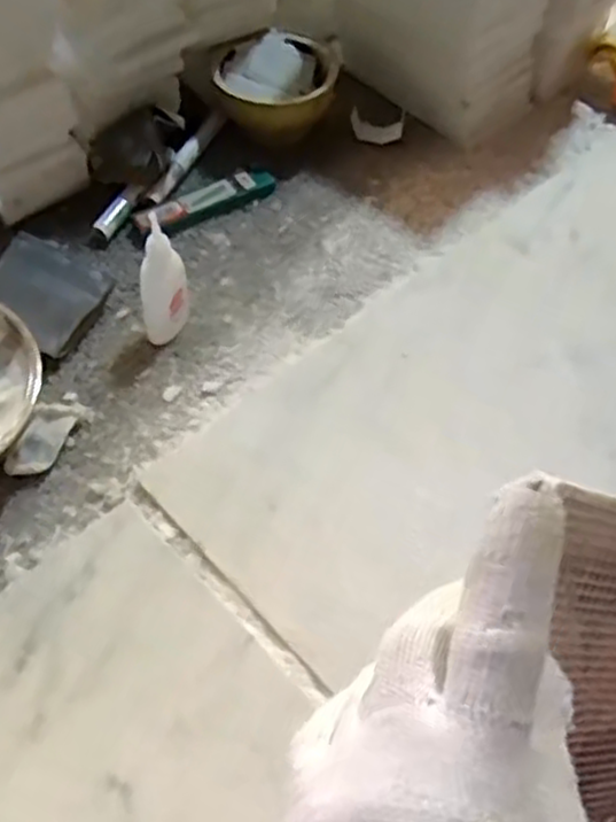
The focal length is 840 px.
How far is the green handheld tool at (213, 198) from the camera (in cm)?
65.0
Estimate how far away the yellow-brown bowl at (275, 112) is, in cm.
68.6
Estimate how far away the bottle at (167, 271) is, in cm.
54.8
